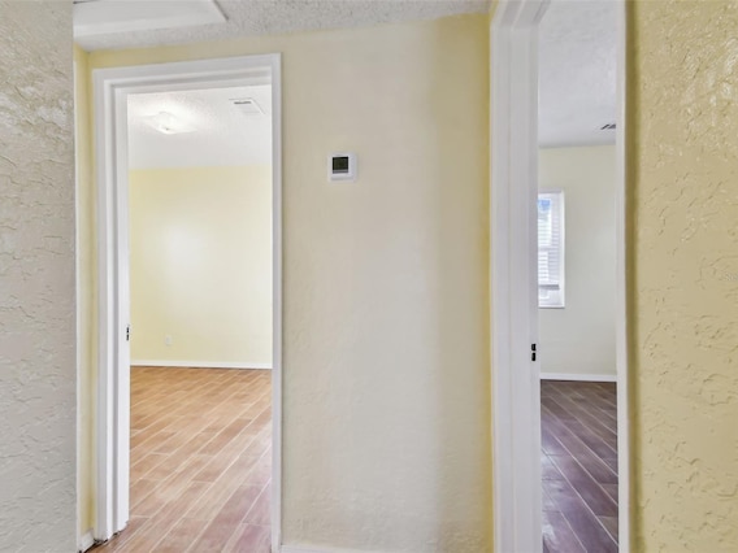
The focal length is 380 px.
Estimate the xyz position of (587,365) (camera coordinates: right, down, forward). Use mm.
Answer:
(2391, 977, 4279)

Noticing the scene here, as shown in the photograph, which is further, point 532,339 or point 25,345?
point 532,339

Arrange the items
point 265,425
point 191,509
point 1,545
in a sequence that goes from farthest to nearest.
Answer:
point 265,425, point 191,509, point 1,545

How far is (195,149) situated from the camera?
4.06 m

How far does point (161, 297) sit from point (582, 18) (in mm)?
5017

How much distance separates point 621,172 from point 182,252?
5.09 m

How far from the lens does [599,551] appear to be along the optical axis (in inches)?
68.6

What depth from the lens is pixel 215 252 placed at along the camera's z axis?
482cm

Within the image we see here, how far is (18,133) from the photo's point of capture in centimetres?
49

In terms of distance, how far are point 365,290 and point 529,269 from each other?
631mm

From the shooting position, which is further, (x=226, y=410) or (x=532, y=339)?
(x=226, y=410)

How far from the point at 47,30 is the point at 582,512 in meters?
2.67

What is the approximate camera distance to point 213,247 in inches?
190

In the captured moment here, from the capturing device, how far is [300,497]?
62.2 inches

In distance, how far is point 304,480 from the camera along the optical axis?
5.18 feet

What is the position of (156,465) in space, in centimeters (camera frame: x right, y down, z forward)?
(-134, 119, 233)

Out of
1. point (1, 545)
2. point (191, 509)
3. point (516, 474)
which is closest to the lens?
point (1, 545)

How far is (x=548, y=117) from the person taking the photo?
333 centimetres

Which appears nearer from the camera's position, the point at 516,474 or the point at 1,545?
the point at 1,545

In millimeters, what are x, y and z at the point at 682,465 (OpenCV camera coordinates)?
(385, 233, 485)

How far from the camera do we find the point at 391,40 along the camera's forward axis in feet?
5.09

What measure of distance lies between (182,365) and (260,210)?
2.24m

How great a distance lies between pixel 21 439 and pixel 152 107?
3165 mm
